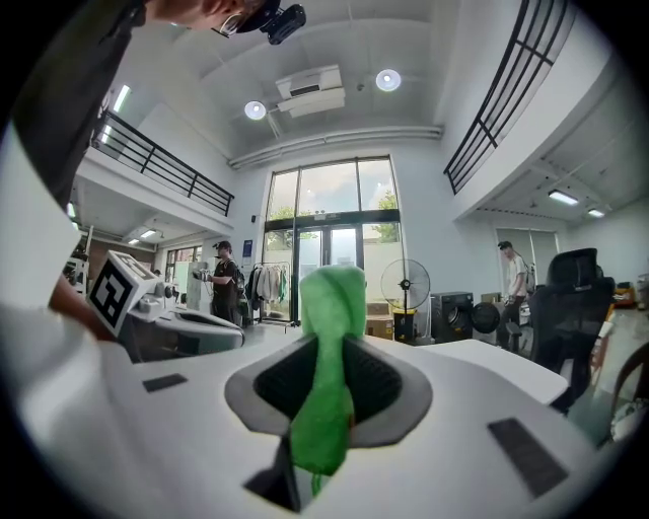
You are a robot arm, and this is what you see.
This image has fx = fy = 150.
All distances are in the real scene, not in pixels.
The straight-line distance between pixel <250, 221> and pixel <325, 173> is 2.45 m.
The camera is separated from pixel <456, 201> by 2.62 m.
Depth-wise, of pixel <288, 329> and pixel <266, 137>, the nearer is pixel <288, 329>.
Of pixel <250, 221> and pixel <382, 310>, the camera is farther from pixel <250, 221>.
